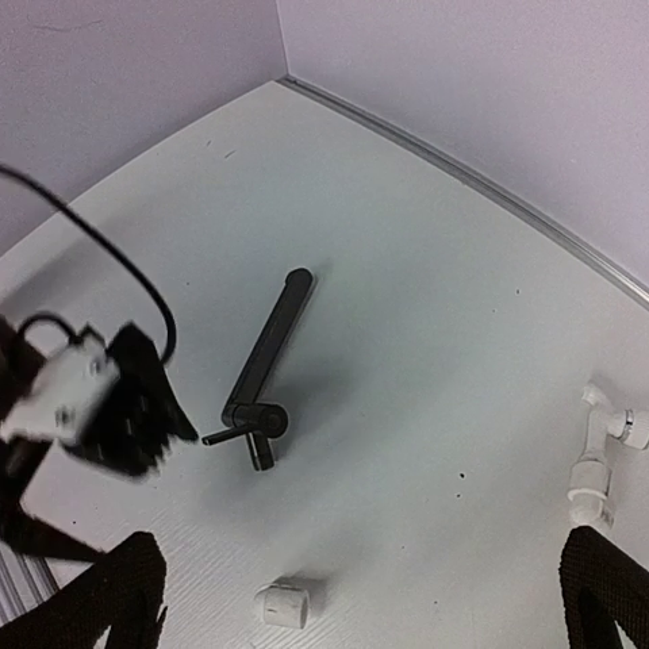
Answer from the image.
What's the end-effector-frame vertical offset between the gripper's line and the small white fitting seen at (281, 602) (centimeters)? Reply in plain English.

Should be 24.1 cm down.

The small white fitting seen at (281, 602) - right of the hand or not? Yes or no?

no

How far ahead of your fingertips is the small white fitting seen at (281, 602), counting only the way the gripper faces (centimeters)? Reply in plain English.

12.3 cm in the pointing direction.

